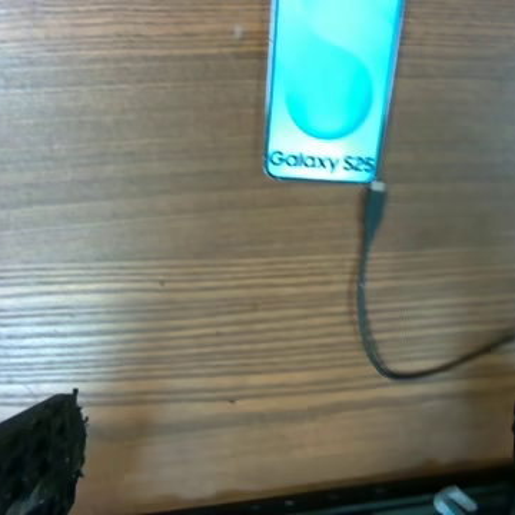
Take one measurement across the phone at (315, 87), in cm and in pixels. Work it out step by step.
Real span ≈ 7.1 cm
Edge pixels: (268, 85), (391, 92)
Span in the image = sqrt((391 - 268)^2 + (92 - 85)^2) = 123 px
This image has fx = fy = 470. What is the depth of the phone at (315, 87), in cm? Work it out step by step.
Distance = focal length * real span / span in the image = 470 * 7.1 / 123 = 27.1 cm
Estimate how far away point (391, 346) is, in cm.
35.3
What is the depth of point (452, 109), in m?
0.287
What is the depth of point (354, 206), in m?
0.304
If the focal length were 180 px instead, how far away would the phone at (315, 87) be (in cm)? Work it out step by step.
Distance = focal length * real span / span in the image = 180 * 7.1 / 123 = 10.4 cm
